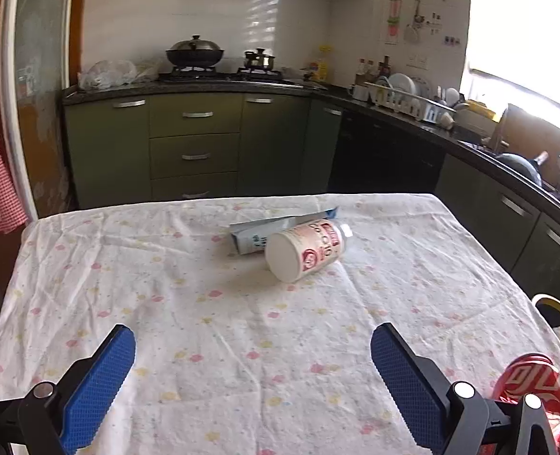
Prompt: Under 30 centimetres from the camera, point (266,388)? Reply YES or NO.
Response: YES

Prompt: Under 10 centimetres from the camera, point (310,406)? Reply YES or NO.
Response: NO

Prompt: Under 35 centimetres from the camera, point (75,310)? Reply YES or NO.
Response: YES

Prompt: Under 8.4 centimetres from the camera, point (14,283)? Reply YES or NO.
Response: NO

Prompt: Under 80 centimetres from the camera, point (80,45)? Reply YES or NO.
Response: NO

